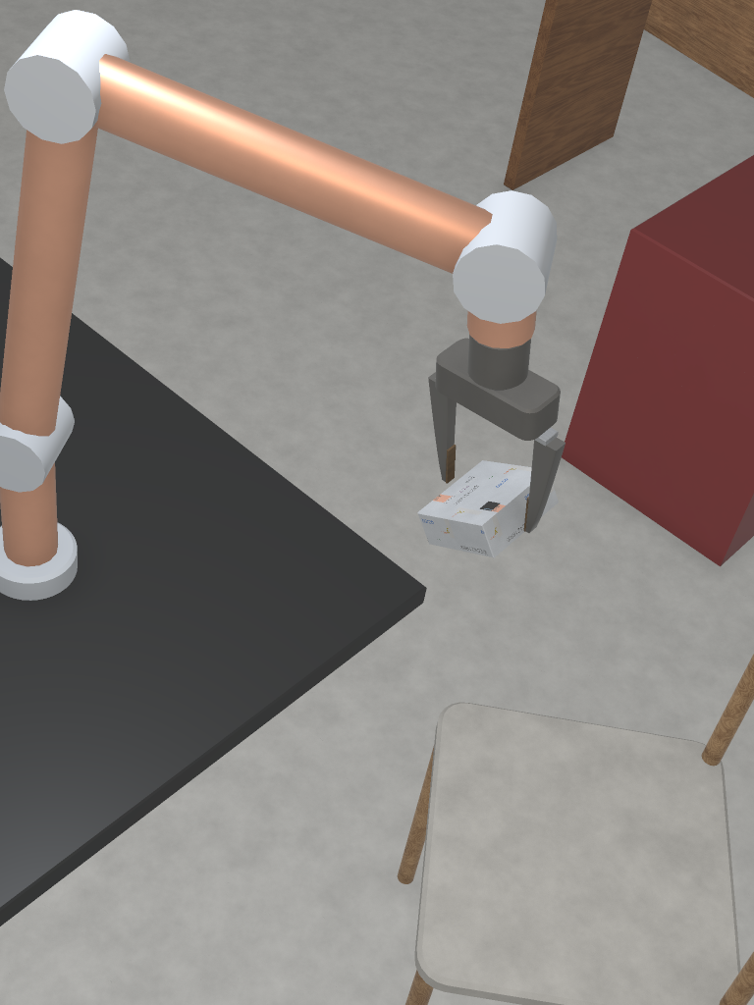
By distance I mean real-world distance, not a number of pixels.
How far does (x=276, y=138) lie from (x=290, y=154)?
1.7cm

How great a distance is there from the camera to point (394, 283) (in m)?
3.519

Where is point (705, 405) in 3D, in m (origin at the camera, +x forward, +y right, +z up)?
(2.790, 0.651, 0.192)

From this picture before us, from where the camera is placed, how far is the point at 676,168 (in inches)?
161.28

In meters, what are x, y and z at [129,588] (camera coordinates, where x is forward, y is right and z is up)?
(1.514, -0.266, -0.092)

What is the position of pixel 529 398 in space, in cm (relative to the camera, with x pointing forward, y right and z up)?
(117.1, 12.7, 8.6)

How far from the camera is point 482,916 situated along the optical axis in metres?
1.812

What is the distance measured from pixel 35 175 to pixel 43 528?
42.9 centimetres

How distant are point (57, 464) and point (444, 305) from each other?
6.490 feet

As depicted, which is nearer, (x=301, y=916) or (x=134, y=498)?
(x=134, y=498)

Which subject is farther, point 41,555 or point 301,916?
point 301,916

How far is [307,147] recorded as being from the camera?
107.9 cm

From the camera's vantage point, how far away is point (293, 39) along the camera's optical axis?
14.199 ft

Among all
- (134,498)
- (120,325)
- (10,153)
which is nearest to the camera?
(134,498)

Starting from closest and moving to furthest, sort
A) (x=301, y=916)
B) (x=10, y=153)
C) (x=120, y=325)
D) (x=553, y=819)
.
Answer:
(x=553, y=819) → (x=301, y=916) → (x=120, y=325) → (x=10, y=153)

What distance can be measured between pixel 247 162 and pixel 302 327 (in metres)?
2.276

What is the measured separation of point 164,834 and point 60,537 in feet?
3.252

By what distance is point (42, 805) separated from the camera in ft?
4.317

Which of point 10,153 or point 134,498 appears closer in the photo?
point 134,498

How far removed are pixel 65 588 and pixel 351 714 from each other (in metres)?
1.155

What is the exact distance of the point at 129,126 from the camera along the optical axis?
107.8 centimetres

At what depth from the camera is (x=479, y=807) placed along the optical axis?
192.7 centimetres

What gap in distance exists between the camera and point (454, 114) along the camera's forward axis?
4142 mm
